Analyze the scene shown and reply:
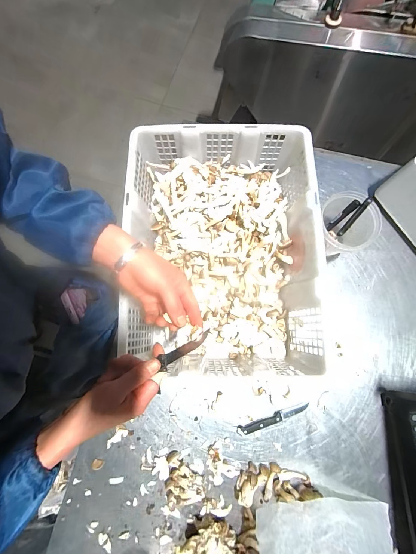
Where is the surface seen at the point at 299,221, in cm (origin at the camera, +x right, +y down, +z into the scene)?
(19.7, -12.0, 56.0)

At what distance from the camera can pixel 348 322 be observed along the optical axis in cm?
61.3

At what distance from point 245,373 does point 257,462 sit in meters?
0.18

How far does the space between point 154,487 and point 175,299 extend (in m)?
0.45

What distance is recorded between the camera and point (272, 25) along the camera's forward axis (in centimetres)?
80.9

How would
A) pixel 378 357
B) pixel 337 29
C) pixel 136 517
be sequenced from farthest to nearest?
1. pixel 337 29
2. pixel 378 357
3. pixel 136 517

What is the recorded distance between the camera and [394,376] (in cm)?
60.3

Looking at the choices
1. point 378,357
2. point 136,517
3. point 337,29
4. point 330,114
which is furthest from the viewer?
point 330,114

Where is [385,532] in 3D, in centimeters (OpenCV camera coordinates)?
(34.2, 49.2, 50.3)

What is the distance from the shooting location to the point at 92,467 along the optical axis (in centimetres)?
53.1

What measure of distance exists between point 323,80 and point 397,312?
804 mm

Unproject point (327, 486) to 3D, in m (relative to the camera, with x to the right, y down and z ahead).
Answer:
(0.251, 0.441, 0.550)

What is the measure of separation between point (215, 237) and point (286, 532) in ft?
1.80

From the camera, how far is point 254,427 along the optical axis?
0.55 m

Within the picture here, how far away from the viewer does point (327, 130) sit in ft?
3.49

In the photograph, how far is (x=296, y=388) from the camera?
569mm

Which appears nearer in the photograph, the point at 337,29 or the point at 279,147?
the point at 279,147

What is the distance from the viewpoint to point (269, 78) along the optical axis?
0.93m

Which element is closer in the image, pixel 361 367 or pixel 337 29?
pixel 361 367

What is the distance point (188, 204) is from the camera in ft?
1.81

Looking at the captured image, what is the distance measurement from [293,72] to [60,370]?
1.10 m

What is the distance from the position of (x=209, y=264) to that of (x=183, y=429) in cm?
35.5

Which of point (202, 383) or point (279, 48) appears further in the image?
point (279, 48)
